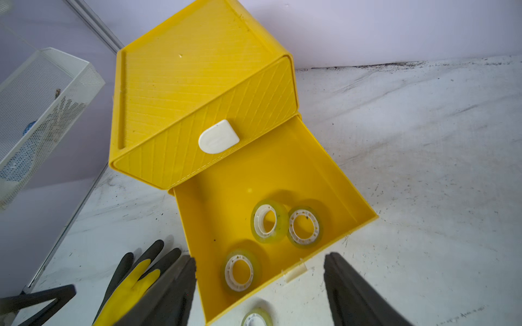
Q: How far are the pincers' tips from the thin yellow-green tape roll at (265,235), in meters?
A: About 0.125 meters straight-line.
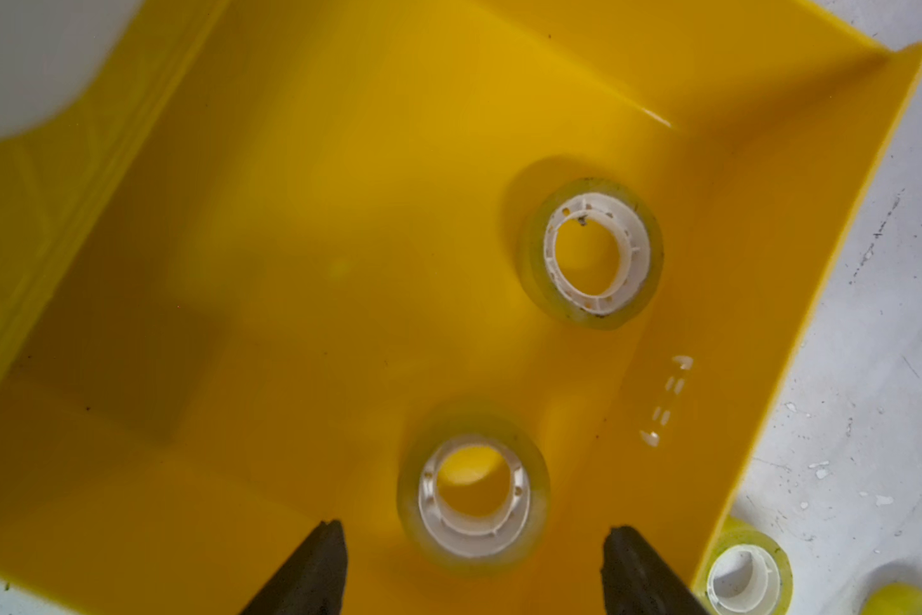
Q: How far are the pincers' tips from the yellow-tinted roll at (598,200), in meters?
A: About 0.099 meters straight-line.
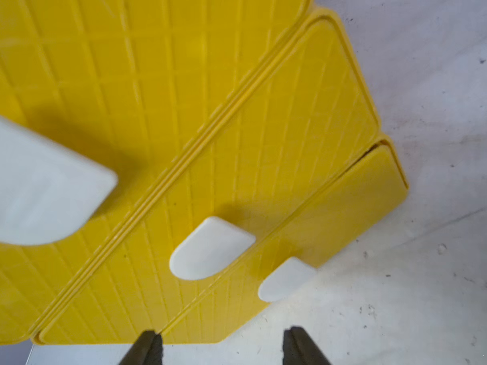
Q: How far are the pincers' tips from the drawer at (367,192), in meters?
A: About 0.112 meters straight-line.
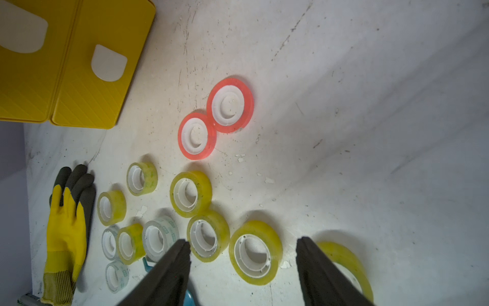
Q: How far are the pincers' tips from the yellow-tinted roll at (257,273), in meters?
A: About 0.083 meters straight-line.
